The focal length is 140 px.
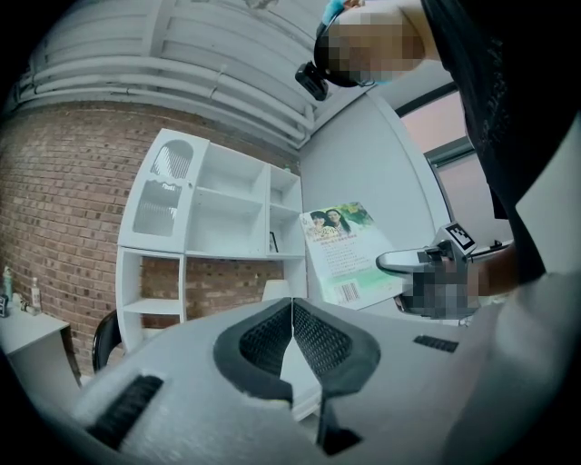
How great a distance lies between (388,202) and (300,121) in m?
1.06

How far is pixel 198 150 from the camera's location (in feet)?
1.94

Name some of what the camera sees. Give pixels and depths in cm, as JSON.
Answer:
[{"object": "book", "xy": [340, 250], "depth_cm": 22.1}]

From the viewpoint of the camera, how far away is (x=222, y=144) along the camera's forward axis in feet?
3.42

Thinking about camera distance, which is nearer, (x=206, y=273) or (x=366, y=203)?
(x=206, y=273)

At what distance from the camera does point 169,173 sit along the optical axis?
504 millimetres

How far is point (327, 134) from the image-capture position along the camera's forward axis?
133.7cm

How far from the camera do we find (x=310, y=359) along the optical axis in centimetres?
7.6

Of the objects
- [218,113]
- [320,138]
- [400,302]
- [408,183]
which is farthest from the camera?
[320,138]

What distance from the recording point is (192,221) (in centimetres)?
73.8

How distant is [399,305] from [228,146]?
148.5 cm

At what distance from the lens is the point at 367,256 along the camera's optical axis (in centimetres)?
20.8

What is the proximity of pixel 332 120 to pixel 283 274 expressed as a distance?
173.9 centimetres

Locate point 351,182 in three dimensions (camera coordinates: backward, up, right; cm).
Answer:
(-107.3, 42.9, 51.5)

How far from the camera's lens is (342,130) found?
46.22 inches

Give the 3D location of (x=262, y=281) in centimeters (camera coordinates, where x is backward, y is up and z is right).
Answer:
(-100.8, -37.3, -21.7)

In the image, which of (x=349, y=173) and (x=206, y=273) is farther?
(x=349, y=173)

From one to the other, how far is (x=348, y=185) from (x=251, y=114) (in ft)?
3.57
